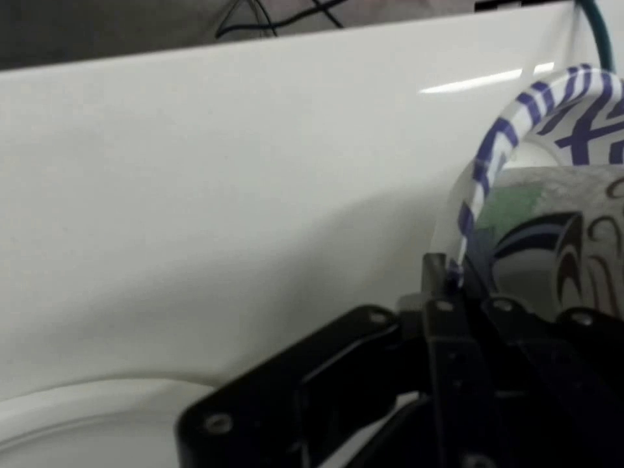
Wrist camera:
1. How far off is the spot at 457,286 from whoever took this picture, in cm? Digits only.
13.9
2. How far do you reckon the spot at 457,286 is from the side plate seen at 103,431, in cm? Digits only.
16.1
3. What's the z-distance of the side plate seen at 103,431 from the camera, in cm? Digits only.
20.7
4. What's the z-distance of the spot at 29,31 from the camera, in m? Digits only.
0.877
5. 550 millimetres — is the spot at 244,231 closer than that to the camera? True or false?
true
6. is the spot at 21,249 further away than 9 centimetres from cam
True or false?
true
